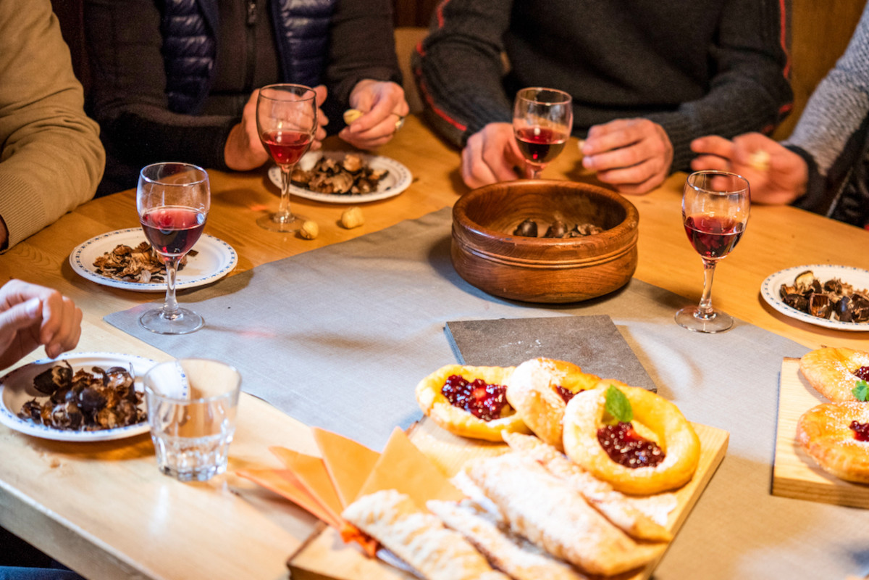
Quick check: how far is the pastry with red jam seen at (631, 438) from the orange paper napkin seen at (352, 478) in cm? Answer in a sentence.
Measured in 3D, the distance from the pastry with red jam seen at (631, 438) to the orange paper napkin seen at (352, 478) is 21.6 centimetres.

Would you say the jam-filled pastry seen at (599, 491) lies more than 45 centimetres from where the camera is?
Yep.

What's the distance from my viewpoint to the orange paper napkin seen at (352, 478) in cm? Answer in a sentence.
Seen from the camera, the orange paper napkin seen at (352, 478) lies at a depth of 88.0 centimetres.

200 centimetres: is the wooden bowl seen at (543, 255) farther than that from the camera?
Nope.

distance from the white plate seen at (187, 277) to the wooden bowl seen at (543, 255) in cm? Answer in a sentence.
Taking depth into account, the white plate seen at (187, 277) and the wooden bowl seen at (543, 255) are 35.6 centimetres apart.

